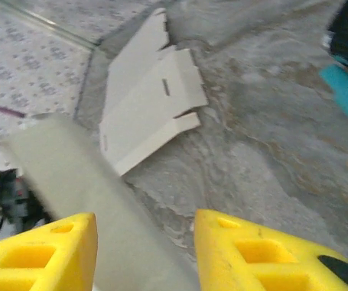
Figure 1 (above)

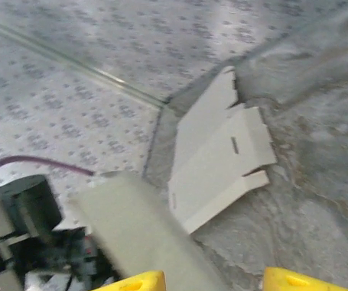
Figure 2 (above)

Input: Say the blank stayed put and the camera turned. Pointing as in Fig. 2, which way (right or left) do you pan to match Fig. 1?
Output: Right
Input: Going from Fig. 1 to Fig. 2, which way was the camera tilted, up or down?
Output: Up
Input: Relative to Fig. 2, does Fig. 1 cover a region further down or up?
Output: Down
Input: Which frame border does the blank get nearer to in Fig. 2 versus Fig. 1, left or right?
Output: Right
